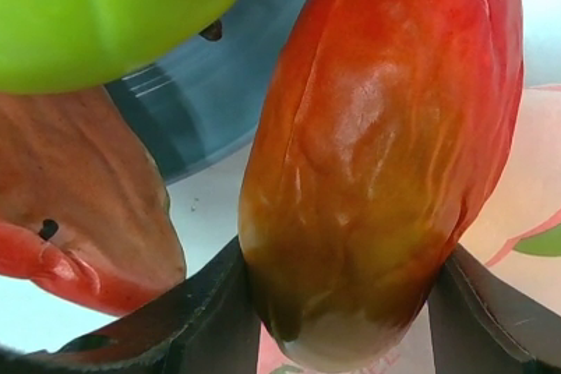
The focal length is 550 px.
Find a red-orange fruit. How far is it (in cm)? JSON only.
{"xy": [380, 120], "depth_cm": 9.8}
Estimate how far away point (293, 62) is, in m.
0.102
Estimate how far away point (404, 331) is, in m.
0.127
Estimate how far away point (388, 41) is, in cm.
9.6
